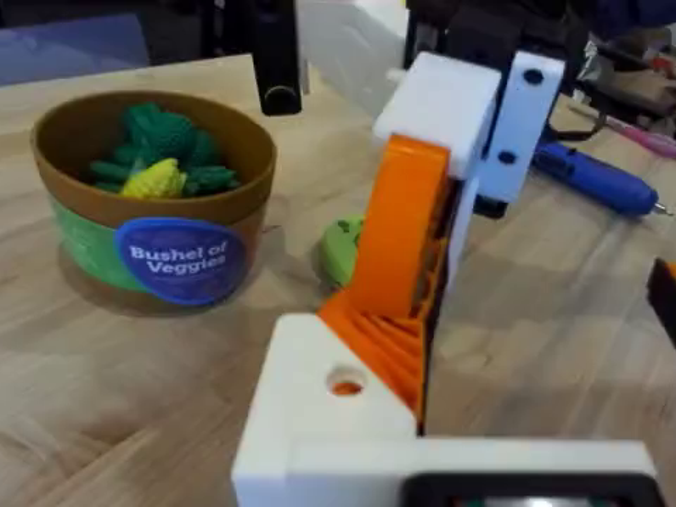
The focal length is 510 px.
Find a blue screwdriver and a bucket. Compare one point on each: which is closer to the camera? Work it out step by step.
Blue screwdriver: at (600, 180), depth ≈ 60.6 cm
Bucket: at (151, 211), depth ≈ 27.1 cm
Compare the depths: 27.1 < 60.6
Closer to the camera: bucket
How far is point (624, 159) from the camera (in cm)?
78.1
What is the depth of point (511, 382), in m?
0.37
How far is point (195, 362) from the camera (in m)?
0.31
